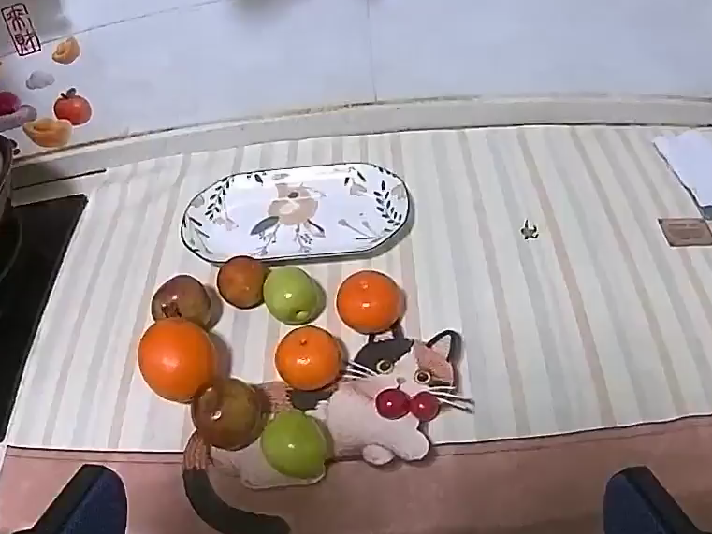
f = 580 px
Would the robot find the smaller orange at column 307, row 360 too wide for its fingers, which open to 4.4 centimetres?
1: No
2: Yes
=> 2
With respect to the smaller orange at column 307, row 360, does the oval rabbit-patterned plate at column 317, row 212 appear down or up in the frame?
1: down
2: up
=> 2
